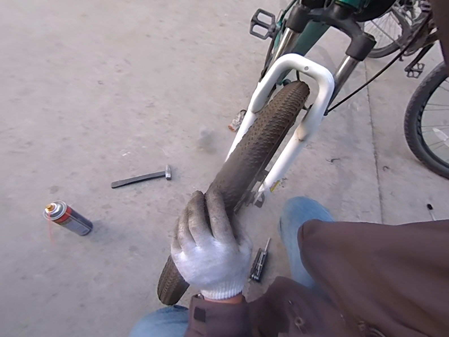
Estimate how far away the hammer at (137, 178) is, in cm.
103.0
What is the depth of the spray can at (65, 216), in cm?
80.7
